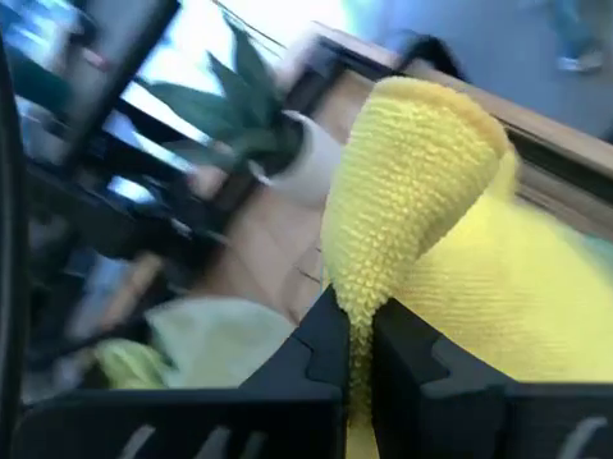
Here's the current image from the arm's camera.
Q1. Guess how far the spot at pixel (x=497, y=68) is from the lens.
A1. 1.490 m

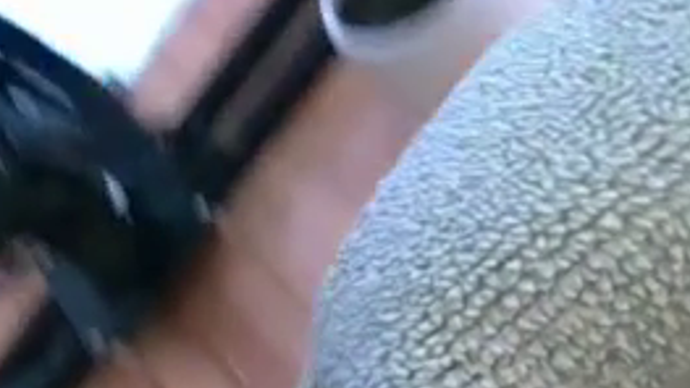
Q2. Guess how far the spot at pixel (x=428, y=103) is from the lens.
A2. 0.460 m

